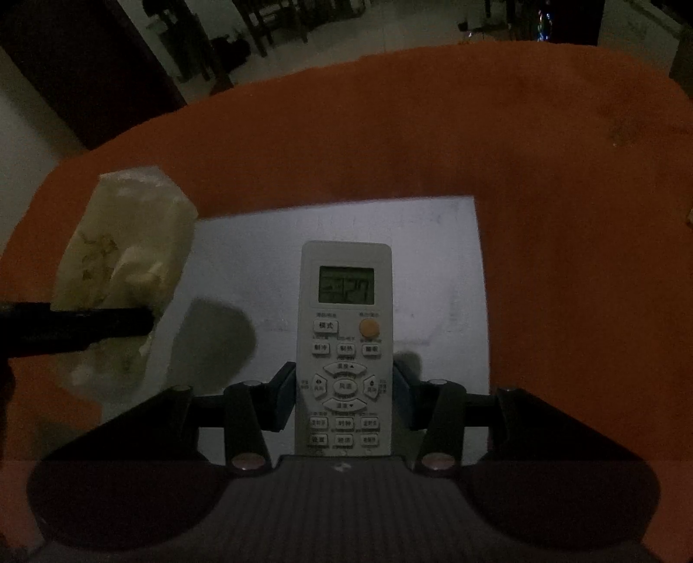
For this image, determine the depth of the grey mat located at <438, 269>. Tell me briefly.
Answer:
The depth is 26.0 cm.
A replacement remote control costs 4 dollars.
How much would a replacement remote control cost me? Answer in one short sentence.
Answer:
A replacement remote control costs 4 dollars.
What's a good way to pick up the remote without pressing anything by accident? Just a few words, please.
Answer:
Grip its sides gently, avoiding the buttons.
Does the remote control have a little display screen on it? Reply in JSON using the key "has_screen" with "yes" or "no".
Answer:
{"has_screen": "yes"}
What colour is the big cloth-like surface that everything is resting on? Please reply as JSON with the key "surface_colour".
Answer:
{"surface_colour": "orange"}
I need to know which is nearer the camera, point <217, 509> or point <292, 82>. Tell me briefly.
Answer:
That's point <217, 509>.
